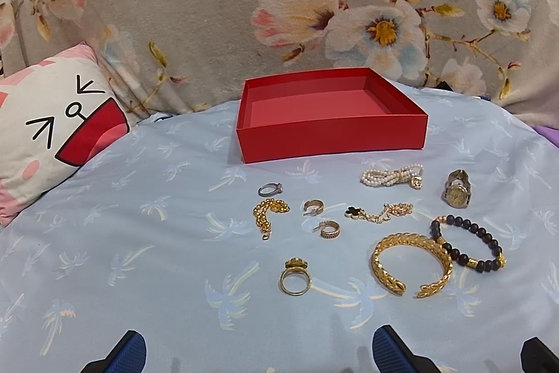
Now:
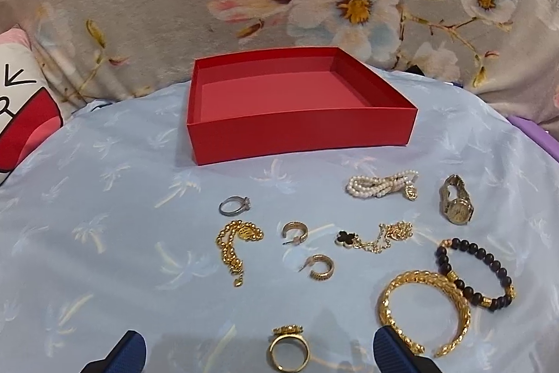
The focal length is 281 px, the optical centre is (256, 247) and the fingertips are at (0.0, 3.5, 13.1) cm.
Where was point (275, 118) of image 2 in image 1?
[306, 125]
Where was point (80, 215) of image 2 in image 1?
[146, 197]
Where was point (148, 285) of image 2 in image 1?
[197, 239]
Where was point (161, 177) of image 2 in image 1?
[214, 171]
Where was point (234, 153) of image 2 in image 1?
[275, 154]
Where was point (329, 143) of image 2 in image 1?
[352, 147]
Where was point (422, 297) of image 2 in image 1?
[411, 255]
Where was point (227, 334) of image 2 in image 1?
[252, 269]
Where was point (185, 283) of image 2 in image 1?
[226, 238]
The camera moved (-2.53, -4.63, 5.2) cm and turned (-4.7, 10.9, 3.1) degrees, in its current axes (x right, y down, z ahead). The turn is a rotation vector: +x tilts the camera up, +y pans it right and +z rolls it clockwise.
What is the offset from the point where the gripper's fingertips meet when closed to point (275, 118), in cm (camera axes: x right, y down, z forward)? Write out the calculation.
Match in image 1: (306, 125)
Lens distortion: too large to triangulate
Depth by eye ≈ 23.9 cm
Right of the camera ≈ 1.7 cm
Down from the camera ≈ -11.9 cm
Offset = (right, down, depth) - fingertips = (1.7, -11.9, 23.9) - (0.0, 3.5, 13.1) = (1.7, -15.4, 10.8) cm
Between the fingers? no
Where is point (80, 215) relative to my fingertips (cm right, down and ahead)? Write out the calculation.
Match in image 1: (146, 197)
Lens distortion: significant, but it mostly cancels in the depth
Corrected for the turn = (146, 197) rotated by (4.7, -10.9, -3.1) degrees = (72, 175)
Shift in y = 175 - 215 = -40 px
Pixels from centre = 175 - 247 = -72 px
Depth = (focal length × move down - pixels from centre × move ahead) / shift = (281 × (-4.63) - (-72) × 5.2) / (-40) = (-1301.03 - (-374.4)) / (-40) = -926.63 / (-40) = 23.2 cm
Right of the camera ≈ -17.1 cm
Down from the camera ≈ -3.1 cm
Offset = (right, down, depth) - fingertips = (-17.1, -3.1, 23.2) - (0.0, 3.5, 13.1) = (-17.1, -6.6, 10.1) cm
Between the fingers? no
